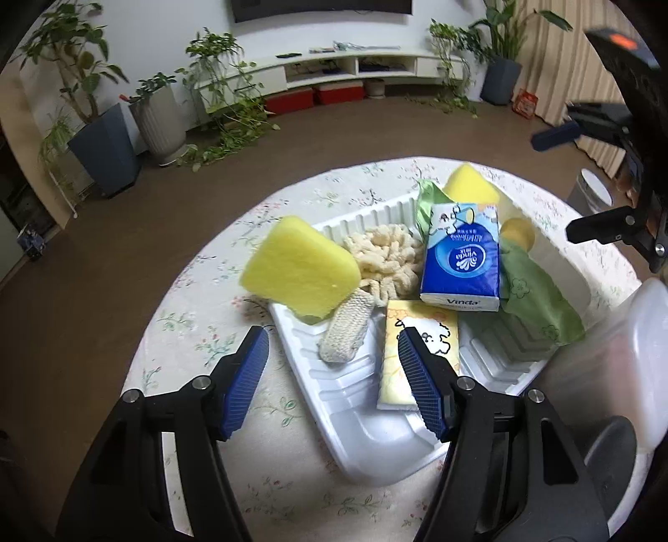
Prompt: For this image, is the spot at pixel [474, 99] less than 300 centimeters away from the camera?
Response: Yes

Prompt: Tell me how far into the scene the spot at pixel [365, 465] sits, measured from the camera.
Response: 11.2 centimeters

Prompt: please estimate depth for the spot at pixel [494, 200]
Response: 22.5 centimeters

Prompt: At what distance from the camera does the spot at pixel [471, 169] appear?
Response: 22.2 centimeters

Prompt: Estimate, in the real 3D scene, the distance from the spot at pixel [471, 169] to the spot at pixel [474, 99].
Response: 238.2 centimeters

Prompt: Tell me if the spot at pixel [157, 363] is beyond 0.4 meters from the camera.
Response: No

